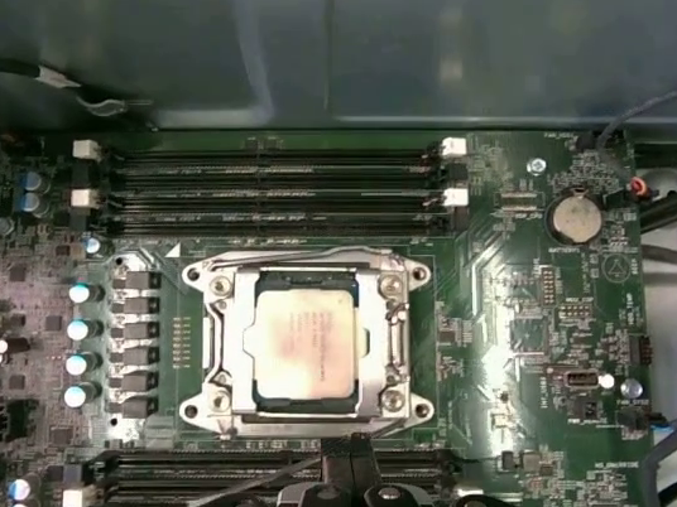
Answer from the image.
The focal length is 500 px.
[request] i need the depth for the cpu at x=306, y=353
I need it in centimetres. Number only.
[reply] 19.8
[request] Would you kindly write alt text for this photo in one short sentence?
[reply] A green computer motherboard seen from above, with a processor clamped in its metal socket.
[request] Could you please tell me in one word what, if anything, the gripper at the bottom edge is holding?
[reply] Nothing
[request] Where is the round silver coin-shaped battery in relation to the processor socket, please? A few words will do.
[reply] Above and to the right
